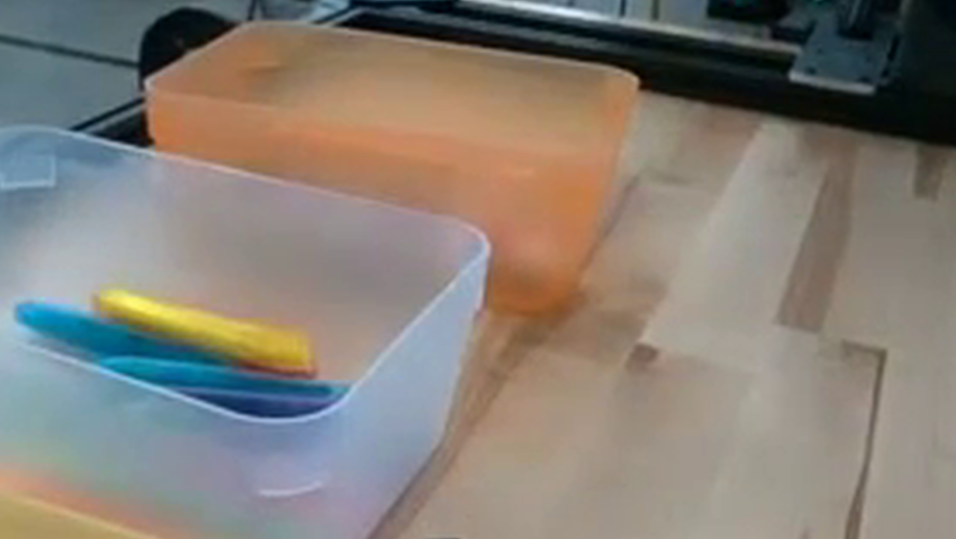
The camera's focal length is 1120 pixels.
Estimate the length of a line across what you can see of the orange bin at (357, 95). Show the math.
Real span ≈ 18.1 cm
Edges: (150, 125), (610, 197)
Apparent span = √((610 - 150)² + (197 - 125)²) = 466 px
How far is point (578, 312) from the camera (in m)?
0.433
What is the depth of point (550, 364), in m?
0.401
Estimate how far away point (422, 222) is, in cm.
34.4
